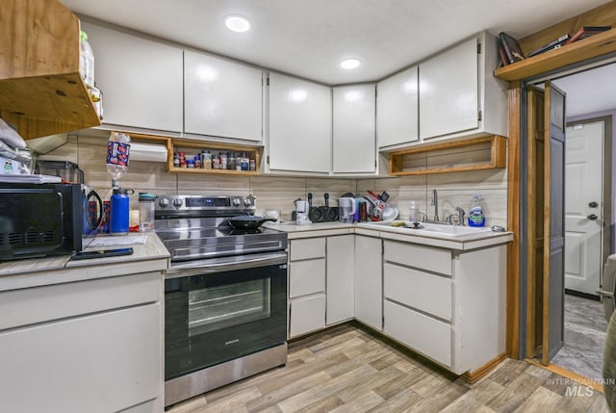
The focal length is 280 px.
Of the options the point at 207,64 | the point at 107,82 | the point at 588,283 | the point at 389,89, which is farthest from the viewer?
the point at 588,283

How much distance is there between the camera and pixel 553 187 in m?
1.93

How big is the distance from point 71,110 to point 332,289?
1.99 m

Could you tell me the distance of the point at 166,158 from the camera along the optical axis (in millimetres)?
1965

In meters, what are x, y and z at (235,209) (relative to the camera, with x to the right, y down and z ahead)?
(-0.61, 0.02, 2.35)

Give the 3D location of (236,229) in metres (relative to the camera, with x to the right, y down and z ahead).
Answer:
(-0.54, 0.17, 2.09)

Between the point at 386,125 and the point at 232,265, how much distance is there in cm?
176

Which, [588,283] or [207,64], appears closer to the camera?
[207,64]

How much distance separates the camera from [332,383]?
1.72 m

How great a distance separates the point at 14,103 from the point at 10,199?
55 centimetres

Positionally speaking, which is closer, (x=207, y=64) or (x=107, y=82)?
(x=107, y=82)

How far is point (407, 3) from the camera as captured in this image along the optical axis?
157 cm

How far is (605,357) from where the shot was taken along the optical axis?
56 centimetres

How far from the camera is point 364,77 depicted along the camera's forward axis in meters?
2.52

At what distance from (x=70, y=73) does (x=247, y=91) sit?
1325 millimetres

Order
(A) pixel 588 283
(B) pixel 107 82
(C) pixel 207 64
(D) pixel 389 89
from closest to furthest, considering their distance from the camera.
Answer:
(B) pixel 107 82 < (C) pixel 207 64 < (D) pixel 389 89 < (A) pixel 588 283

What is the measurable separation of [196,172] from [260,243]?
82cm

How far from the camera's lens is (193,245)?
5.10 feet

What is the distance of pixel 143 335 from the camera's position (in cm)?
118

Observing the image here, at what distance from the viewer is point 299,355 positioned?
6.67 feet

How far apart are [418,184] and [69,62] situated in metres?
2.47

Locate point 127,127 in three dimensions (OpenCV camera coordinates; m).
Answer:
(-1.16, -0.51, 1.80)

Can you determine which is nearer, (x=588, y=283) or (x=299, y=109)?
(x=299, y=109)
